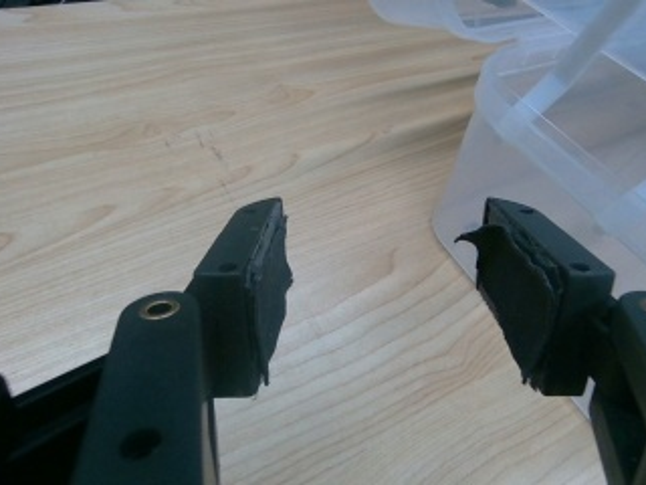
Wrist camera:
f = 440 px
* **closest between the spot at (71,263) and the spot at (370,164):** The spot at (71,263).
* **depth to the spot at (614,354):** 69 millimeters.
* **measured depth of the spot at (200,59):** 358 millimeters.
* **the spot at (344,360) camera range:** 213 millimeters.
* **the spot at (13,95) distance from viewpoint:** 309 millimeters.
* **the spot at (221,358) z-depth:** 83 millimeters.
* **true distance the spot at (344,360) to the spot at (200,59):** 273 millimeters.
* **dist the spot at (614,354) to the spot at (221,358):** 69 millimeters.
